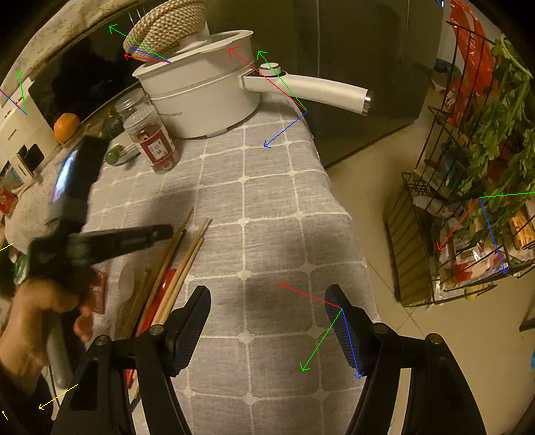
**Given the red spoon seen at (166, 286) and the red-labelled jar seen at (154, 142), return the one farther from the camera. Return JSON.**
{"estimate": "red-labelled jar"}

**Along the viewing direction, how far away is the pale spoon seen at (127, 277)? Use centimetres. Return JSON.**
{"estimate_cm": 22.3}

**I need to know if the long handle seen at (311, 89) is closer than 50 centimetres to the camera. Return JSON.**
{"estimate": true}

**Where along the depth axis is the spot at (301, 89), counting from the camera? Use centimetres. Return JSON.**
{"estimate_cm": 24.1}

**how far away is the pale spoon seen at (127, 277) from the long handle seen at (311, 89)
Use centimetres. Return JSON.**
{"estimate_cm": 36.4}

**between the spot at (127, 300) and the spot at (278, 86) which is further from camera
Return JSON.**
{"estimate": "spot at (278, 86)"}

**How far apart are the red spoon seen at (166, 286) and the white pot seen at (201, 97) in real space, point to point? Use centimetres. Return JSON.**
{"estimate_cm": 28.6}

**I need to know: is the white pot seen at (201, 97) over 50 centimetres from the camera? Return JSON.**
{"estimate": false}

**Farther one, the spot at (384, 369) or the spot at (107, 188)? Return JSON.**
{"estimate": "spot at (107, 188)"}

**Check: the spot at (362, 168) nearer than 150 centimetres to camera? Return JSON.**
{"estimate": true}

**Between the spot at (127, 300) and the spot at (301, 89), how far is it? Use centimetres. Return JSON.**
{"estimate_cm": 38.0}

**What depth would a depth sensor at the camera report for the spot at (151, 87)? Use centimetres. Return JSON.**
{"estimate_cm": 22.9}

